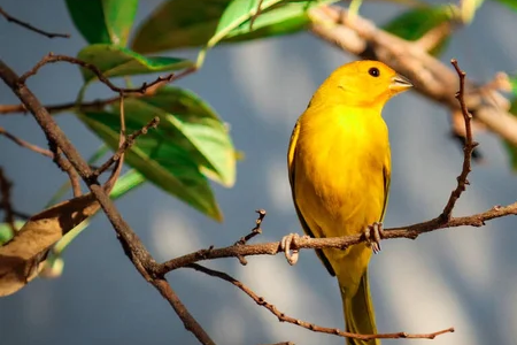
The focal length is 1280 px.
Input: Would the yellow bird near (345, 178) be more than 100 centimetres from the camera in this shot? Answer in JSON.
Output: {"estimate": false}
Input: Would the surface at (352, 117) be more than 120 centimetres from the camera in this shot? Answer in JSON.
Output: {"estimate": false}
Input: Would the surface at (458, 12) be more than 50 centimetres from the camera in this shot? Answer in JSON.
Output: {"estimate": true}
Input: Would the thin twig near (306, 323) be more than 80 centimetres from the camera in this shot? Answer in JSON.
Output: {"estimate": false}
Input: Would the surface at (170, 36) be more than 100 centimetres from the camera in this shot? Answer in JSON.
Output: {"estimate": false}
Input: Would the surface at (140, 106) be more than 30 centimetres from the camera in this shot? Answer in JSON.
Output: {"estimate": true}
